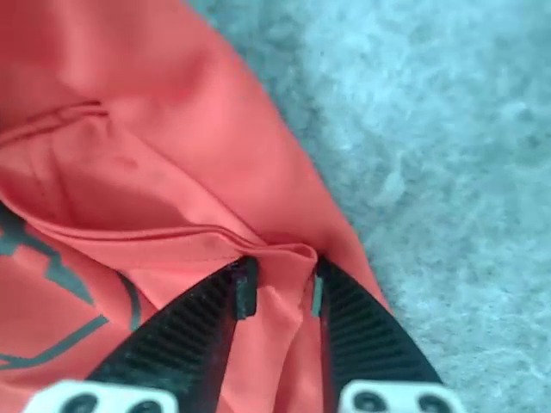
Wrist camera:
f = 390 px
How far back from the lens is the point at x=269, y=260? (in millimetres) 133 millimeters.
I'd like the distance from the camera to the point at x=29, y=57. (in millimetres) 109 millimeters.
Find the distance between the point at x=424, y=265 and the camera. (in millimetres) 134 millimeters.
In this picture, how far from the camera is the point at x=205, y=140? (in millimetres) 118 millimeters.
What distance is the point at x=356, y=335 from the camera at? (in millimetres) 96 millimeters.
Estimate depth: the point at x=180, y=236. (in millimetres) 132 millimeters.
